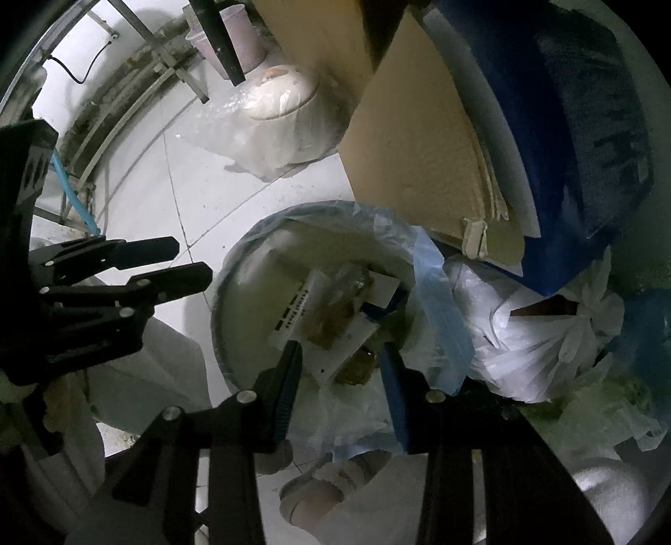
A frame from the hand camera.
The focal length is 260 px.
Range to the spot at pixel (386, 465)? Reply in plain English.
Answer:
The range from the camera to the spot at pixel (386, 465) is 15.5 inches.
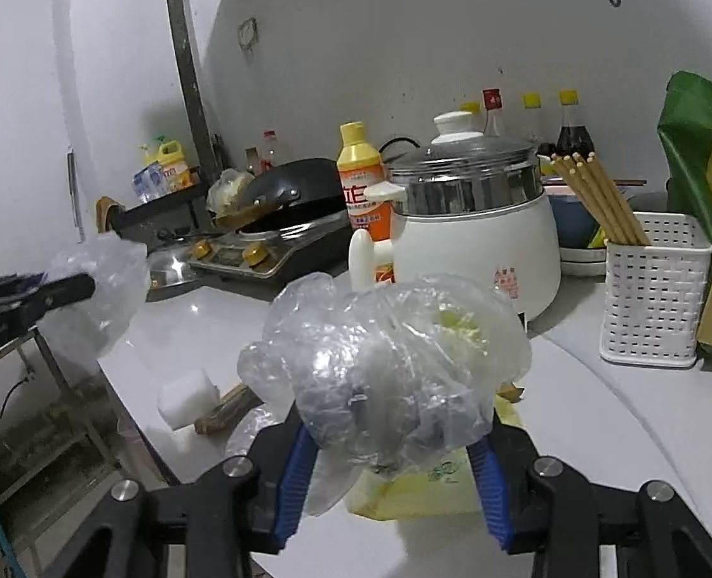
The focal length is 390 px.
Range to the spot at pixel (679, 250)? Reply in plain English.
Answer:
The range from the camera to the spot at pixel (679, 250) is 8.5 inches.
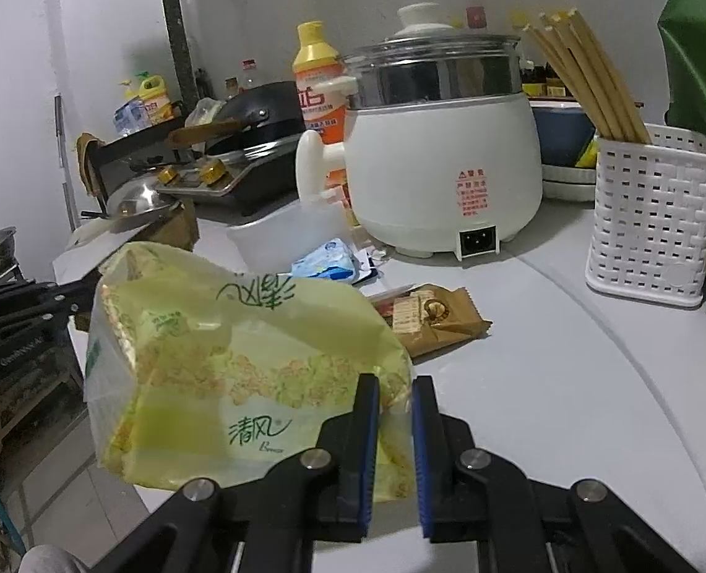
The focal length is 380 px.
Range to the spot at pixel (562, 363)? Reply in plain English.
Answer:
The range from the camera to the spot at pixel (562, 363) is 7.7 inches.
